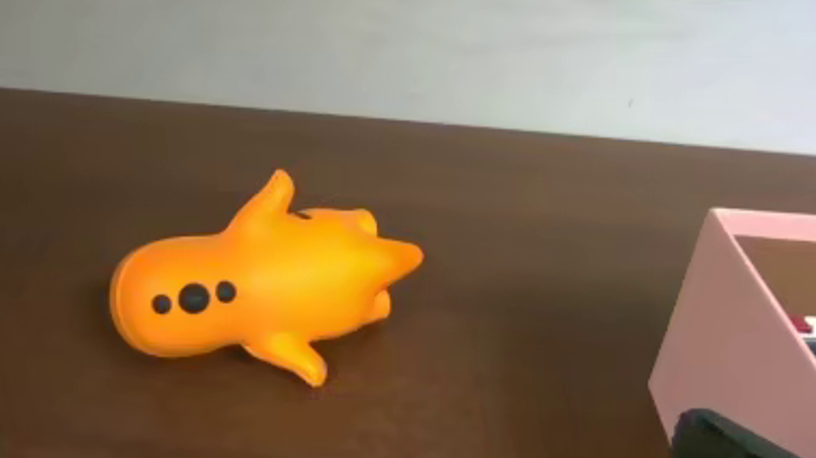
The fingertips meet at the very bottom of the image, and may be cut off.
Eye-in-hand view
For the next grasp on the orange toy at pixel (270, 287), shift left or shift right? left
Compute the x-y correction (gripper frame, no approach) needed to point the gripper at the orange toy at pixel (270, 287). left: 0.033 metres / down: 0.104 metres
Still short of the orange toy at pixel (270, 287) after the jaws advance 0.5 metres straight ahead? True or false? false
